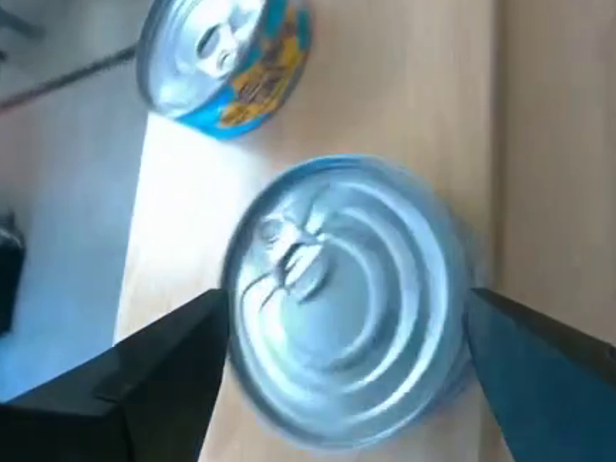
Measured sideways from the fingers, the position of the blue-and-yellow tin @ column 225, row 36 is 4.5 cm left.
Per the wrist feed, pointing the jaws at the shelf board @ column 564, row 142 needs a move up.
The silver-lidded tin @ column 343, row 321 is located 2.4 cm from the end effector's fingertips.
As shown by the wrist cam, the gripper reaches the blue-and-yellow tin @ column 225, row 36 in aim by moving up.
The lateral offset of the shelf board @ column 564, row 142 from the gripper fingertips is 8.7 cm right.
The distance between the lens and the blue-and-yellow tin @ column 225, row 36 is 18.8 cm.
